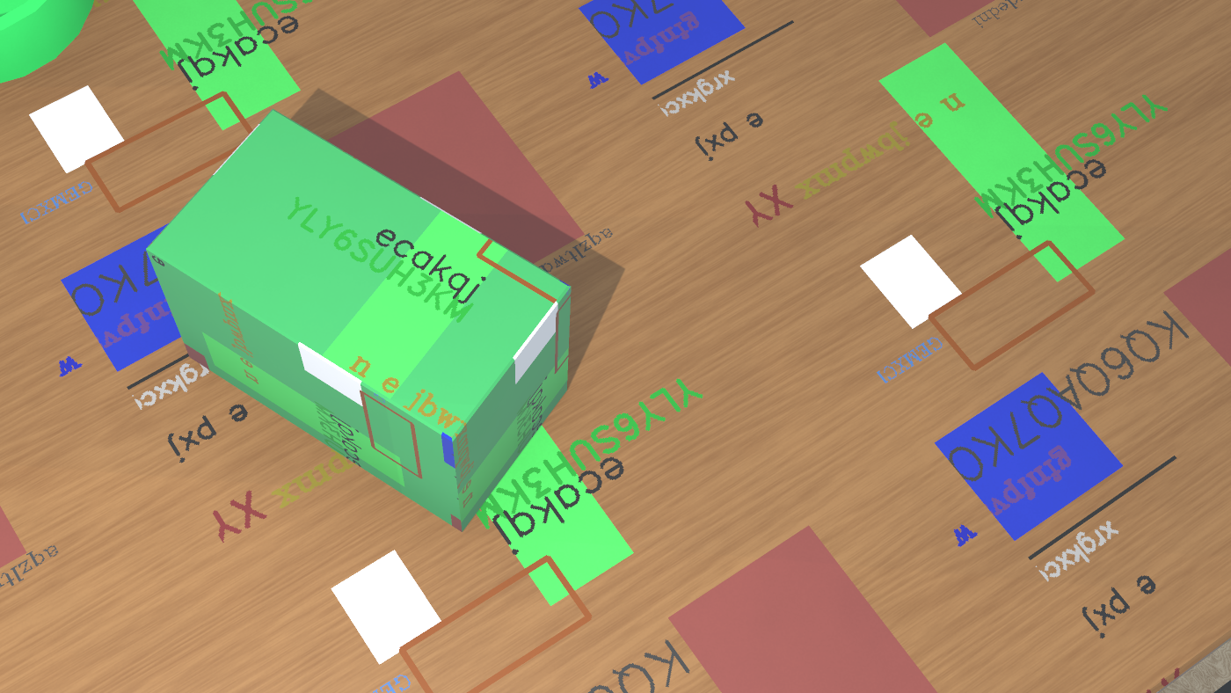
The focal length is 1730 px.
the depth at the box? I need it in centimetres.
53.9 cm.
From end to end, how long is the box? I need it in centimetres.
14.1 cm.
